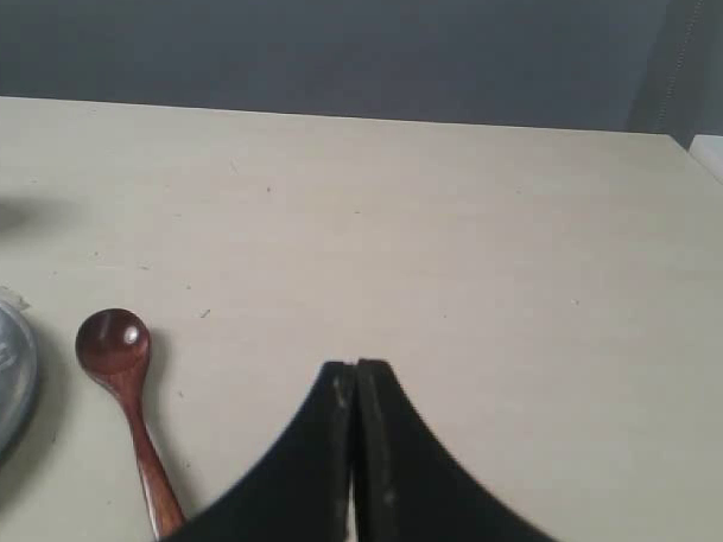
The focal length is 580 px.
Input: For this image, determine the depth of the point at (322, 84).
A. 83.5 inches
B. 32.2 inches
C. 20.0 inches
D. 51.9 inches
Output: B
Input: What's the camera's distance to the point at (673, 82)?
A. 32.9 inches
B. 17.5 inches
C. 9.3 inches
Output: A
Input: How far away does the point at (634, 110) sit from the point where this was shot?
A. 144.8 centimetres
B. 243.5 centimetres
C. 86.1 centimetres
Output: C
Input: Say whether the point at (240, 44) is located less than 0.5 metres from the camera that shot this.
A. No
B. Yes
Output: A
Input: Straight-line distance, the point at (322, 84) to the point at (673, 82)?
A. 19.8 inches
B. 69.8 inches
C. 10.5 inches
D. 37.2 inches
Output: A
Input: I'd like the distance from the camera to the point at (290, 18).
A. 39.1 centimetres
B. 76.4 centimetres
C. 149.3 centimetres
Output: B
